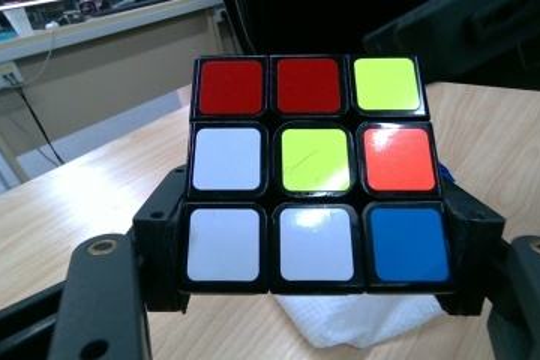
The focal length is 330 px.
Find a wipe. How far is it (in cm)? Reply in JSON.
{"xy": [354, 318], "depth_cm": 19.1}
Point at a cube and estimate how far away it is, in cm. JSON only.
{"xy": [315, 173], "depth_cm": 7.8}
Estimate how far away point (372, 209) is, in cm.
7.6
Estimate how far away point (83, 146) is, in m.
1.625
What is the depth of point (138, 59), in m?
1.574
